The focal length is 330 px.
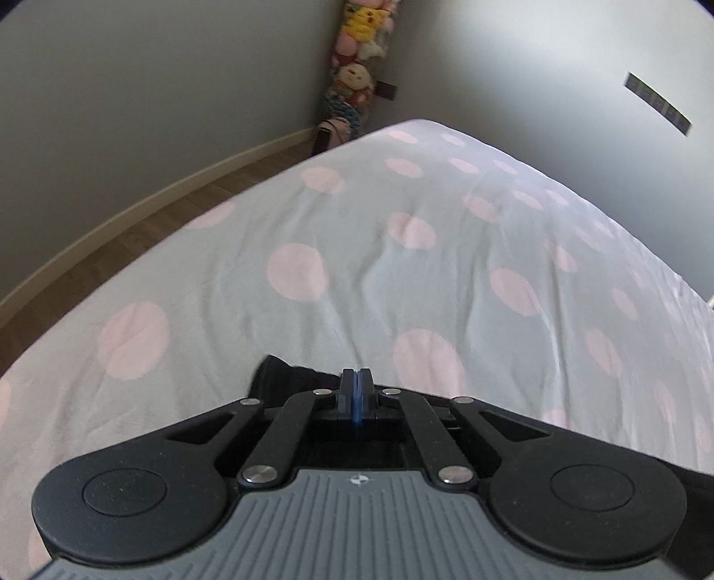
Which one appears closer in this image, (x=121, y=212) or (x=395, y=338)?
(x=395, y=338)

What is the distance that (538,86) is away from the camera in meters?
1.203

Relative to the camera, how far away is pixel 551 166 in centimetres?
139.4

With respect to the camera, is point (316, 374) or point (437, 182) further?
point (437, 182)

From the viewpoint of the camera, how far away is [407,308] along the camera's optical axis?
304mm

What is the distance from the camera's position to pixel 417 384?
0.822ft

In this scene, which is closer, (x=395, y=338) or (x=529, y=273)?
(x=395, y=338)

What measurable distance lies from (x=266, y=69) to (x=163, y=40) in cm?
55.1

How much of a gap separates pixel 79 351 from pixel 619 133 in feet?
6.362

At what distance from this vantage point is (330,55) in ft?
4.658

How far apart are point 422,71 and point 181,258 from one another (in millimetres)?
1717

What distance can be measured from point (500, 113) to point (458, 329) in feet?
5.165

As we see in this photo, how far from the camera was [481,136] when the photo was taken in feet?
4.965

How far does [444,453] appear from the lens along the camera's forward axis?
0.213ft

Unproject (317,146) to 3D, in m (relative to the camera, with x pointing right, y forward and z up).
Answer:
(-0.193, 1.476, 0.708)

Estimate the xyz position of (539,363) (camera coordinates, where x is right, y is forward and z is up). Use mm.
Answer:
(182, 291, -71)

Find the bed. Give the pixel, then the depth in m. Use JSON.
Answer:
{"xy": [402, 268], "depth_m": 0.344}

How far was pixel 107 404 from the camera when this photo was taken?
179 mm
